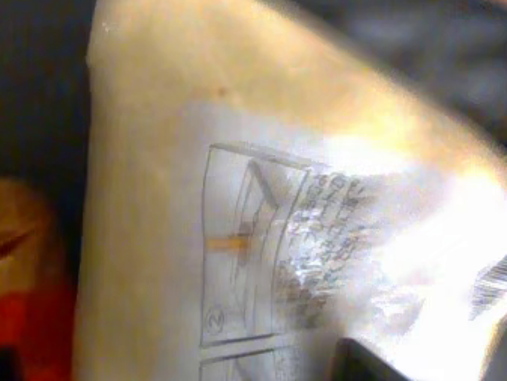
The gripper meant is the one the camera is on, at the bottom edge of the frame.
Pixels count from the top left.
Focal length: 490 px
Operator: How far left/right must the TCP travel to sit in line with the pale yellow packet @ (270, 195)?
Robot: 0.7 in to the right
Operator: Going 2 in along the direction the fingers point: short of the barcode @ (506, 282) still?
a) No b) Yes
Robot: a
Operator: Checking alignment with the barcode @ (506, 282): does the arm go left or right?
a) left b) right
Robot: b
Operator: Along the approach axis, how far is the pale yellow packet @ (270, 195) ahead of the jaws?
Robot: 0.4 in
